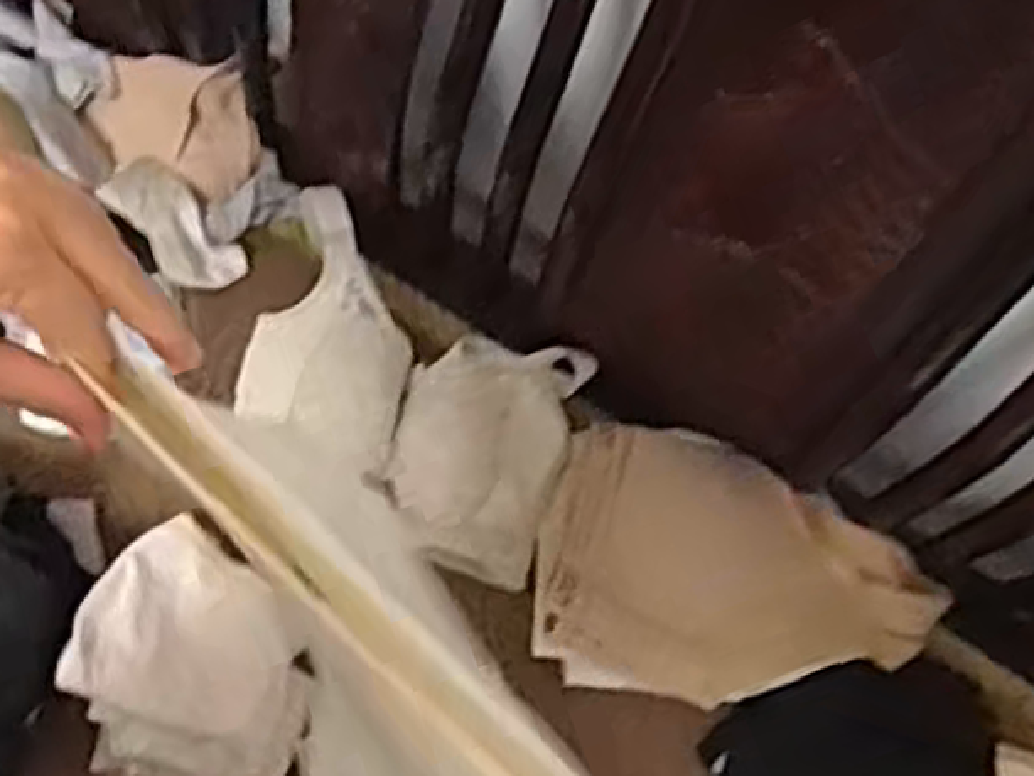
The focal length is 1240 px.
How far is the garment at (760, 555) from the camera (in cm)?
86.5
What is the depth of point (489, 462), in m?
0.916
